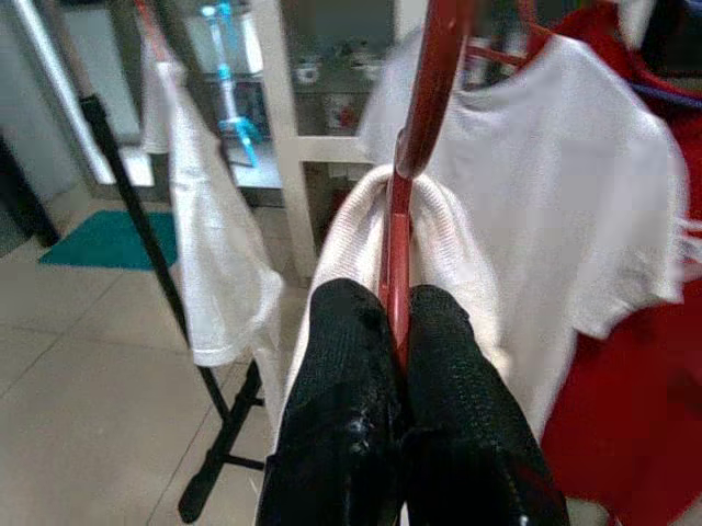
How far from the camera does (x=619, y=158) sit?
0.338 meters

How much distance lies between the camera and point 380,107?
1.834 ft

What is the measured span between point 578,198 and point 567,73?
0.341ft

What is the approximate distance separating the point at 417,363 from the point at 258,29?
0.980 meters

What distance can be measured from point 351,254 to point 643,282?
1.197 ft

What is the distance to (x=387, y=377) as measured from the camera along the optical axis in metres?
0.067

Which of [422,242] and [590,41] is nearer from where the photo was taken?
[422,242]

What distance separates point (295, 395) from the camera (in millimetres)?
65

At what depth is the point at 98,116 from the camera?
21.74 inches

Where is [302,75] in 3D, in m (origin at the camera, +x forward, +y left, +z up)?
(0.970, 0.098, 0.396)

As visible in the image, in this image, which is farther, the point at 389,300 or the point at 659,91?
the point at 659,91

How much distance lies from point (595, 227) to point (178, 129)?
1.204ft

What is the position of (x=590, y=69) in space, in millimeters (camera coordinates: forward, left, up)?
(331, -183, 140)

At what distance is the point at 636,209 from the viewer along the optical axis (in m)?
0.346

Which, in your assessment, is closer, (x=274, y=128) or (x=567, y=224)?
(x=567, y=224)

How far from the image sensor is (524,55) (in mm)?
371

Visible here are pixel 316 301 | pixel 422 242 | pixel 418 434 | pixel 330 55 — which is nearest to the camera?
pixel 418 434

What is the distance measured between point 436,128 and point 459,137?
16.31 inches

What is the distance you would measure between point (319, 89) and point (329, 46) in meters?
0.091

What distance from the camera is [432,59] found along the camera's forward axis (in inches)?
2.68

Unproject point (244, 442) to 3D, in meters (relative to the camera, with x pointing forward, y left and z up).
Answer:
(0.974, 0.226, -0.409)

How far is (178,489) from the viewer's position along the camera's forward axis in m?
0.899

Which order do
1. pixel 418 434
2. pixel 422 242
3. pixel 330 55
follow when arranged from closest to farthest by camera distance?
pixel 418 434 → pixel 422 242 → pixel 330 55
